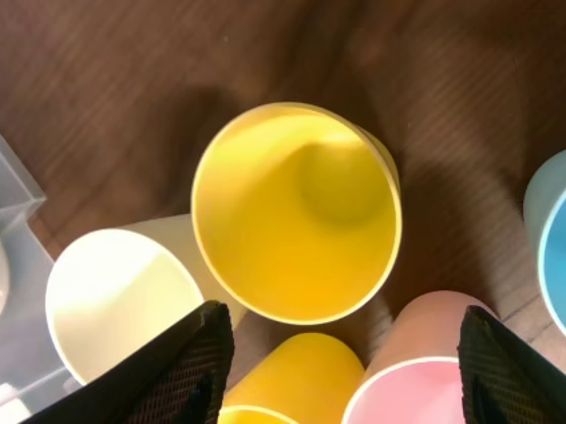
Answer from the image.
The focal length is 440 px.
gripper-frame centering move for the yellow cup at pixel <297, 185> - 0.023 metres to the left, 0.026 metres down
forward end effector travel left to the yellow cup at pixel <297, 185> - 0.137 metres
